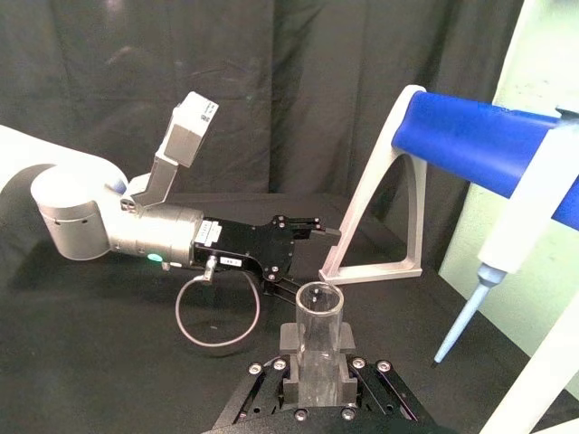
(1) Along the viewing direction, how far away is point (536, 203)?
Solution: 248 millimeters
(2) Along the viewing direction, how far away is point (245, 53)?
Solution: 689 millimeters
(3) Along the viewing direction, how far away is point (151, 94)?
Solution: 696 millimeters
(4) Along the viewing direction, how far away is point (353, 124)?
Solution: 803 millimeters
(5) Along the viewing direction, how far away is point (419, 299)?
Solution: 514 millimeters
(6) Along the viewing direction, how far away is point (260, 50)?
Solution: 692 millimeters
